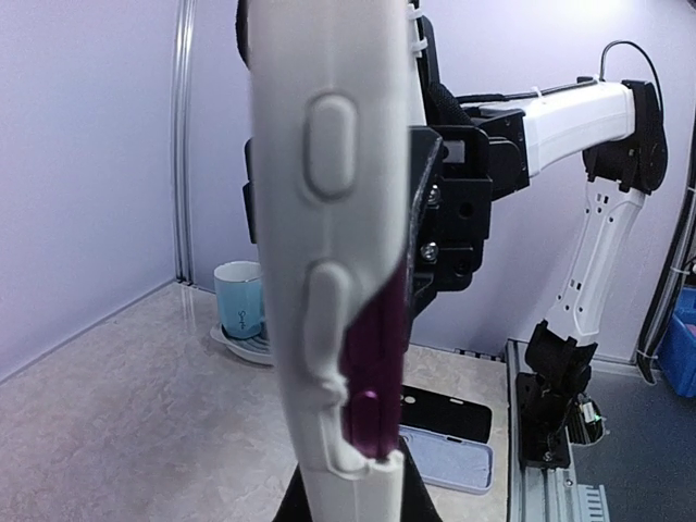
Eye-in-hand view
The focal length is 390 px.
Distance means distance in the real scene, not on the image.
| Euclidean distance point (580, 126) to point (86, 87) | 0.72 m. |
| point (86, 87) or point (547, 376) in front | Point (547, 376). |
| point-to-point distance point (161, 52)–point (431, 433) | 0.84 m. |
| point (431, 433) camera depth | 0.45 m. |
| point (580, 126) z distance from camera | 0.28 m. |
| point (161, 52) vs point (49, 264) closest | Point (49, 264). |
